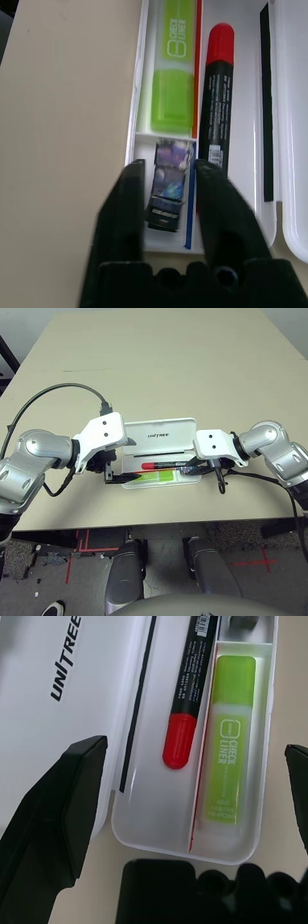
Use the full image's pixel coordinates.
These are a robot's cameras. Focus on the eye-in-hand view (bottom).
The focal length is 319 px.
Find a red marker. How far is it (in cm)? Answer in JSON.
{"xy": [187, 682], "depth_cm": 20.2}
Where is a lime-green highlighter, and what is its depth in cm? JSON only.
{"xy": [230, 739], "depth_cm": 19.1}
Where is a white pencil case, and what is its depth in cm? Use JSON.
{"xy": [38, 706], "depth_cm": 16.4}
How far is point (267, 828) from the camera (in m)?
0.19
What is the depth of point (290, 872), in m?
0.18
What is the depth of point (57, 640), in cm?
17.4
